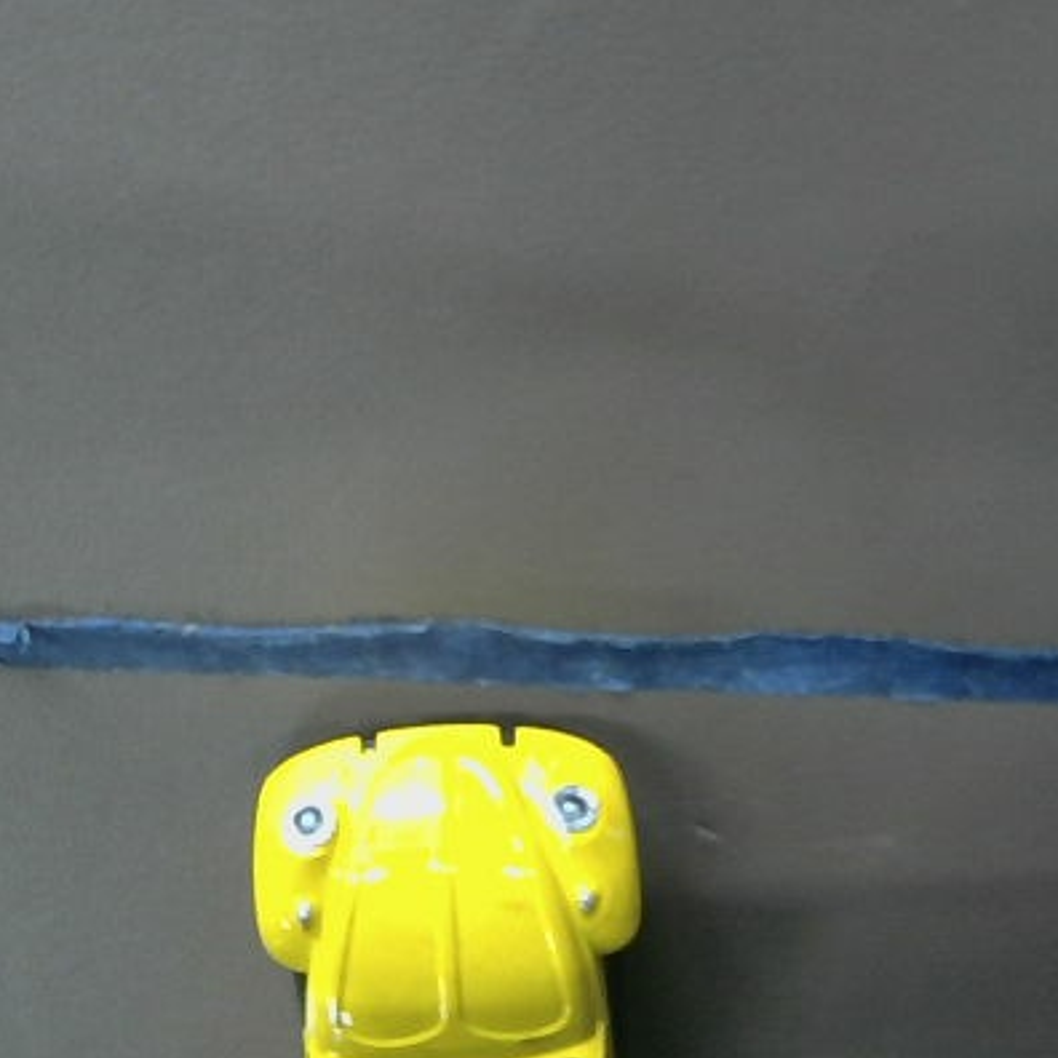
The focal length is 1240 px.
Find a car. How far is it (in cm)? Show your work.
Position in the image: (444, 869)
Endpoints: (257, 913), (639, 913)
Apparent size = 639 - 257 = 382 px
Physical size ≈ 4.6 cm
Depth = focal length * physical size / apparent size = 1240 * 4.6 / 382 = 14.9 cm
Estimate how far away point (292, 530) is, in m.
0.151
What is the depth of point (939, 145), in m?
0.133
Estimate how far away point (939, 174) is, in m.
0.134
